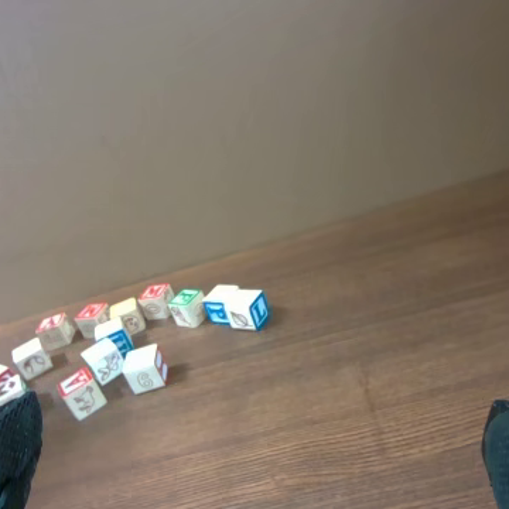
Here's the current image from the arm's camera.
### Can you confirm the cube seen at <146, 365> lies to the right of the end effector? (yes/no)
No

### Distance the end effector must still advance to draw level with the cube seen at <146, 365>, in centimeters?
25.7 centimeters

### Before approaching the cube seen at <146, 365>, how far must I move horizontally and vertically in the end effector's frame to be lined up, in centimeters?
Left 10.6 centimeters and down 18.9 centimeters

